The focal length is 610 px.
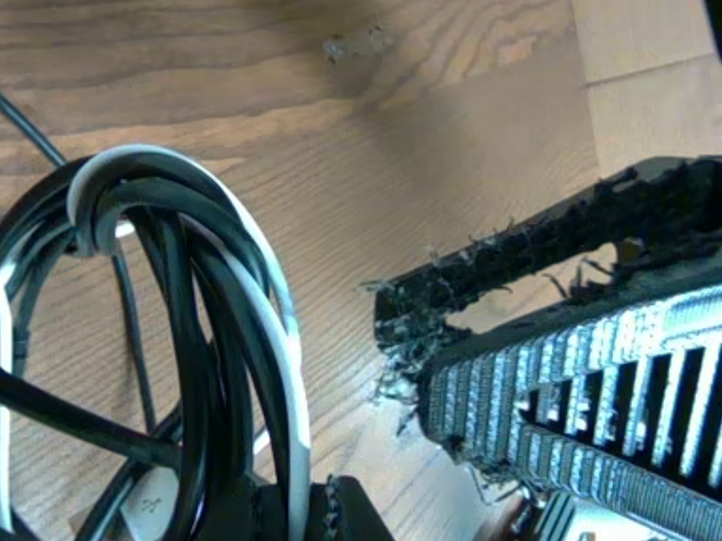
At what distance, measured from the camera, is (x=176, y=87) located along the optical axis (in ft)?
0.94

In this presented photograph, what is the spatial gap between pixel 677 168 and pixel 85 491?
23.0cm

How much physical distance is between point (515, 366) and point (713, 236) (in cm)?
3.8

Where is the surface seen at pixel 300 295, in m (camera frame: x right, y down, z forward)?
(-0.035, 0.014, 0.349)

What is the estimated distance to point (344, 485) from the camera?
86mm

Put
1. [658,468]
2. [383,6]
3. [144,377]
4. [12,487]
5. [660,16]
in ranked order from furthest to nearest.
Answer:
1. [660,16]
2. [383,6]
3. [144,377]
4. [12,487]
5. [658,468]

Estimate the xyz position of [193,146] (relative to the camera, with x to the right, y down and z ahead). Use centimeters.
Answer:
(-8.2, -6.0, 29.2)

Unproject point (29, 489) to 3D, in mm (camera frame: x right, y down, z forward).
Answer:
(-125, 82, 214)

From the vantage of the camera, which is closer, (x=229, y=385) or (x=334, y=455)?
(x=229, y=385)

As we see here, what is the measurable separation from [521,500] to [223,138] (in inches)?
17.59

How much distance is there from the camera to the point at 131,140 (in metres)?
0.26

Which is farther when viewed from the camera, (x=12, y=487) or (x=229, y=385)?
(x=12, y=487)

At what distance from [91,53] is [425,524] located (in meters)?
0.37

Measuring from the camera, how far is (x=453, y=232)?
0.51m

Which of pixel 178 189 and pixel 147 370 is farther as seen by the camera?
pixel 147 370

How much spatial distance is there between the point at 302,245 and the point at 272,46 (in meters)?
0.11

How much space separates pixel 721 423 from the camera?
0.10 metres

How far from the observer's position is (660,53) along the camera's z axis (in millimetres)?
790

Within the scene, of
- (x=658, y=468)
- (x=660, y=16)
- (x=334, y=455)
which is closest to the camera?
(x=658, y=468)

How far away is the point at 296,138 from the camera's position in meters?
0.35

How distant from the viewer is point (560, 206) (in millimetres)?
142

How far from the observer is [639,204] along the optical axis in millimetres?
139

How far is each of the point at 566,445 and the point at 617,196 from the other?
0.06 meters
